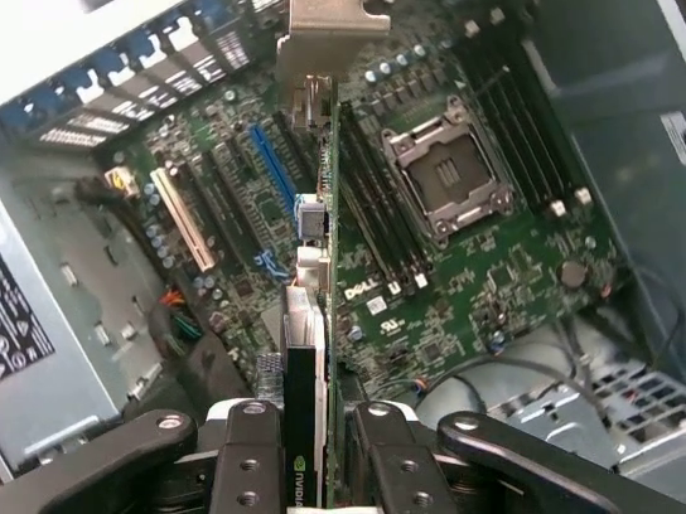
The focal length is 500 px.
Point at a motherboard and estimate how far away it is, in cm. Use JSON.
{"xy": [474, 236], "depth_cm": 38.3}
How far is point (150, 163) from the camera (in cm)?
39.0
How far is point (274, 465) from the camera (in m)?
0.084
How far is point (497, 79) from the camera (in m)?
0.372
